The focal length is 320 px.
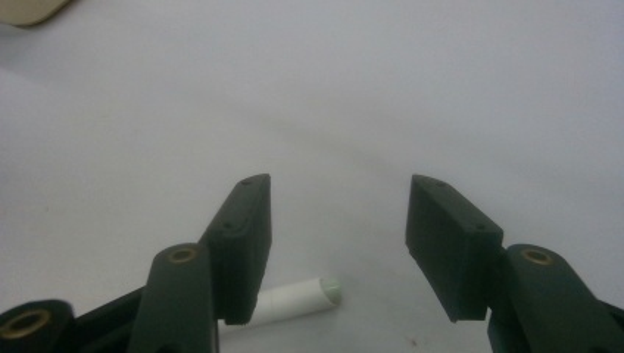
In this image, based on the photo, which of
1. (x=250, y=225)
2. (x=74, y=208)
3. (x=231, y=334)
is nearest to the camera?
(x=250, y=225)

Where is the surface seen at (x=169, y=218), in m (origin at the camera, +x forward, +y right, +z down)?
(0.158, -0.070, 0.021)

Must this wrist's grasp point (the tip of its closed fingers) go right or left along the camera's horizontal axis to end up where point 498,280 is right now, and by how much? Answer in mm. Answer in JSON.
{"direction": "right", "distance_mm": 31}

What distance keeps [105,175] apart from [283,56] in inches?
5.00

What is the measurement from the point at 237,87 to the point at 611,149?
209 mm

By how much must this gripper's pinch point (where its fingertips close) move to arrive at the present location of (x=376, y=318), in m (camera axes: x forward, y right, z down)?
(0.021, 0.018, 0.053)

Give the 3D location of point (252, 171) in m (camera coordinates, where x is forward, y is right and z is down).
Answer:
(0.169, -0.031, -0.003)

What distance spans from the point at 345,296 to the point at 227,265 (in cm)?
8.2

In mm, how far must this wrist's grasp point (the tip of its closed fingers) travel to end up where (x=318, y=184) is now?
52

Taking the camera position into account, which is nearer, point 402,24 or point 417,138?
point 417,138

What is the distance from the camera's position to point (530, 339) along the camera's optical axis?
51 millimetres

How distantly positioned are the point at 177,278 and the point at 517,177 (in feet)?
0.544

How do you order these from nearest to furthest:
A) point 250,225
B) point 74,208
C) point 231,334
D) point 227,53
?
point 250,225, point 231,334, point 74,208, point 227,53

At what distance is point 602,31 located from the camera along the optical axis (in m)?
0.207

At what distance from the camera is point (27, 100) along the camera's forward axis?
0.653 ft

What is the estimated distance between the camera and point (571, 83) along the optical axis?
0.189m

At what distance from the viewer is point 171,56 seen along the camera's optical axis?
21.3 cm

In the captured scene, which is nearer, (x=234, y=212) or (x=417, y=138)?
(x=234, y=212)

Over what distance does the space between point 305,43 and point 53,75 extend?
167 millimetres

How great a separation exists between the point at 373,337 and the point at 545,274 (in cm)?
8.6

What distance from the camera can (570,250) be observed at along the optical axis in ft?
0.470

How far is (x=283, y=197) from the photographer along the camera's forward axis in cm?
16.2

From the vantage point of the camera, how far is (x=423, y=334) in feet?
0.426

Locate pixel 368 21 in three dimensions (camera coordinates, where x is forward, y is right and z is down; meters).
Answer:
(0.223, 0.040, -0.108)

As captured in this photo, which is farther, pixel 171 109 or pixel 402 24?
pixel 402 24

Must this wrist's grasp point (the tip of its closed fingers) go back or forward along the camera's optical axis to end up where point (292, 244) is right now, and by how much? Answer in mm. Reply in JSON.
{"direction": "forward", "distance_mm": 38}

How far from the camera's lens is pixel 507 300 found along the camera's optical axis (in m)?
0.064
